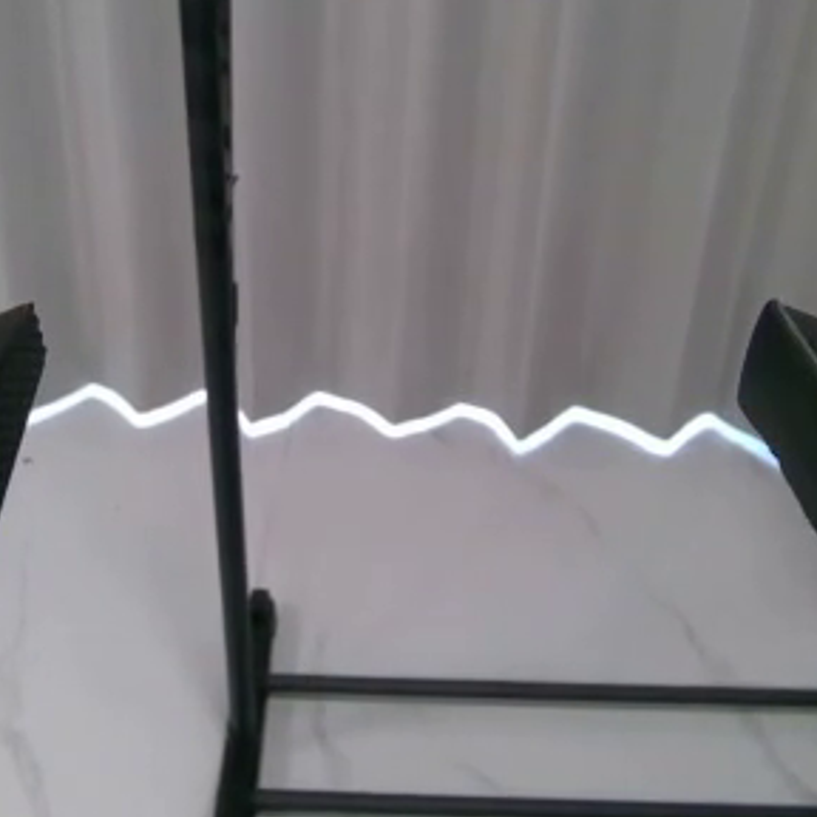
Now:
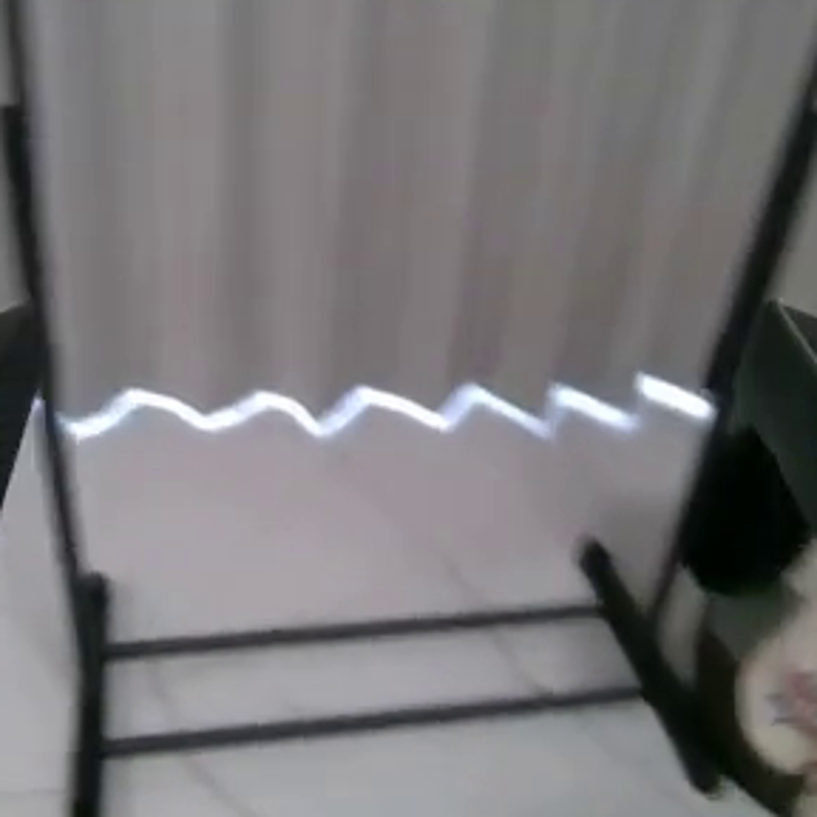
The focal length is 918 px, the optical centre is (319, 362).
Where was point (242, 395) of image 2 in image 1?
[437, 405]
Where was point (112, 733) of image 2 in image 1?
[265, 783]
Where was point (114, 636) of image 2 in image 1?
[276, 667]
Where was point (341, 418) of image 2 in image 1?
[547, 439]
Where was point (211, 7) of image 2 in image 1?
out of view
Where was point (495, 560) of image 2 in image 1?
[744, 624]
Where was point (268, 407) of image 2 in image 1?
[465, 420]
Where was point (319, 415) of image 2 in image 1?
[523, 434]
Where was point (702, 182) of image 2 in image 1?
out of view
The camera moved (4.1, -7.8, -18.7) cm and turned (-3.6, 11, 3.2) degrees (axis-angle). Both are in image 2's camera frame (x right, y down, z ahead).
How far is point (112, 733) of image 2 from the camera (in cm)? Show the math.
Match in image 1: (265, 783)
Lens distortion: small
Corrected for the turn = (265, 783) rotated by (3.6, -11, -3.2) degrees = (110, 733)
Disparity in x = 110 − 112 = -2 px, too small to triangulate
Depth by eye ≈ 110.2 cm
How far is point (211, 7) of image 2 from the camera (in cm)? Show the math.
Match in image 1: out of view, so can't triangulate
Depth by eye ≈ 128.6 cm
